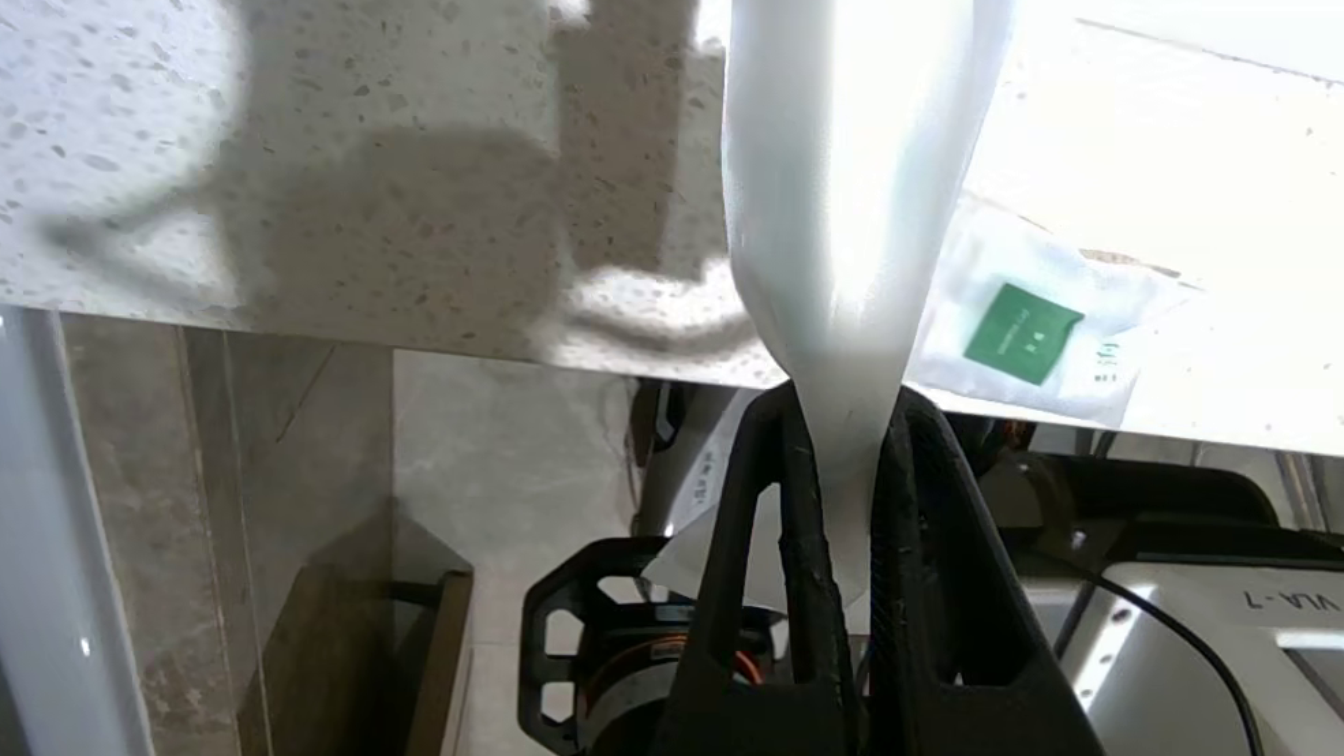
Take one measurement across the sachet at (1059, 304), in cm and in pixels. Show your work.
Real size: about 5.4 cm
Edges: (1021, 407), (1080, 248)
Size in pixels = sqrt((1080 - 1021)^2 + (407 - 248)^2) = 170 px
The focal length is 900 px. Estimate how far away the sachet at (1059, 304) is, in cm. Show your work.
Depth = focal length * real size / size in pixels = 900 * 5.4 / 170 = 28.6 cm
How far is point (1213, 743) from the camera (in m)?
0.43
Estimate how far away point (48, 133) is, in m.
0.23
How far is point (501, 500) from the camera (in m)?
1.22
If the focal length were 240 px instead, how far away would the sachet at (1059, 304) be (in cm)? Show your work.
Depth = focal length * real size / size in pixels = 240 * 5.4 / 170 = 7.6 cm
